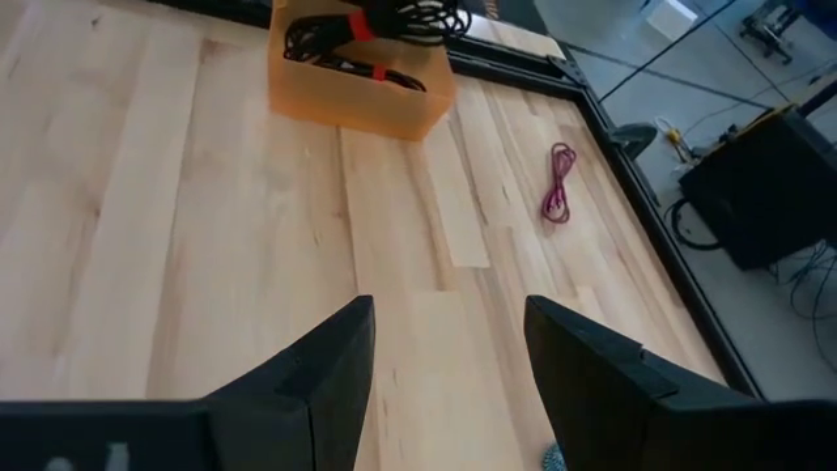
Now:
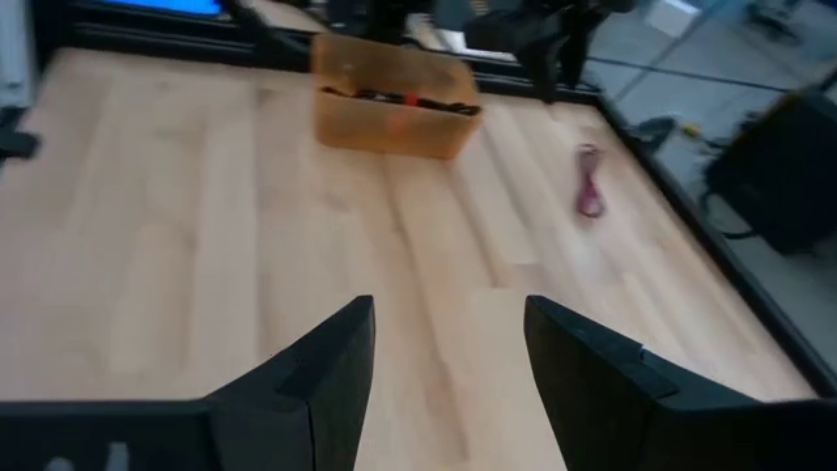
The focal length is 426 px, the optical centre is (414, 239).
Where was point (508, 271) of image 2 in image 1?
[456, 274]
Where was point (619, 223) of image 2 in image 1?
[582, 231]
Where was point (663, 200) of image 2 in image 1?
[632, 211]
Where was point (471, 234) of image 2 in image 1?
[422, 229]
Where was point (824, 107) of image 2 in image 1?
[803, 131]
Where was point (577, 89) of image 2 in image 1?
[559, 83]
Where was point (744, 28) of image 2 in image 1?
[740, 39]
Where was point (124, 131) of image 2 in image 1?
[30, 68]
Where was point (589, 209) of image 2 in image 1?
[553, 214]
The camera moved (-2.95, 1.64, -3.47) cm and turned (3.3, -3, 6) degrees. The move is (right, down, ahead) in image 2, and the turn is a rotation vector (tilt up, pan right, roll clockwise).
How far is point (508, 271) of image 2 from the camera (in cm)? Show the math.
In image 1: (456, 274)
Lens distortion: small
Corrected for the turn = (456, 274) rotated by (-3.3, 3, -6) degrees = (484, 293)
Parallax in x = 484 - 508 = -24 px
Pixels from centre = 484 - 414 = 70 px
Depth = (focal length × move right - pixels from centre × move ahead) / parallax = (426 × (-2.95) - 70 × (-3.47)) / (-24) = (-1256.7 - (-242.9)) / (-24) = -1013.8 / (-24) = 42.2 cm
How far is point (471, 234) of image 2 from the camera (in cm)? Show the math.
In image 1: (422, 229)
Lens distortion: small
Corrected for the turn = (422, 229) rotated by (-3.3, 3, -6) degrees = (445, 252)
Parallax in x = 445 - 471 = -26 px
Pixels from centre = 445 - 414 = 31 px
Depth = (focal length × move right - pixels from centre × move ahead) / parallax = (426 × (-2.95) - 31 × (-3.47)) / (-26) = (-1256.7 - (-107.57)) / (-26) = -1149.13 / (-26) = 44.2 cm
